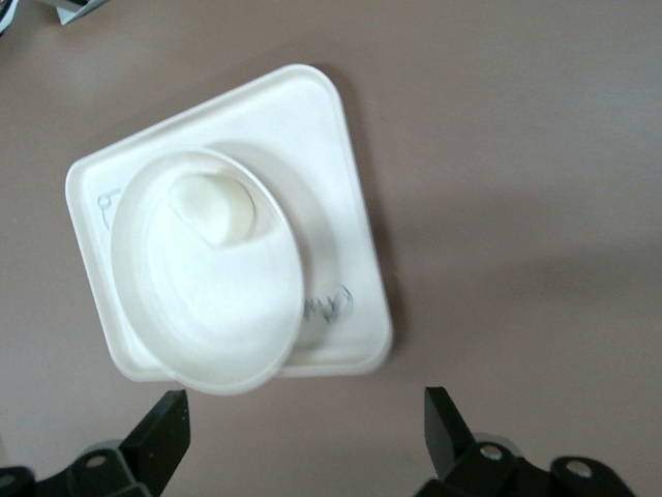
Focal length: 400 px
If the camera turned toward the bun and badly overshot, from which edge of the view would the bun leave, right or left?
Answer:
right
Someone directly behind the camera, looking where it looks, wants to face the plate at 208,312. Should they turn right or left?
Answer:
left
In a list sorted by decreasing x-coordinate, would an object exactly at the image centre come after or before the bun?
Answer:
before
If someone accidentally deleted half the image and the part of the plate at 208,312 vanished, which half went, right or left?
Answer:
left
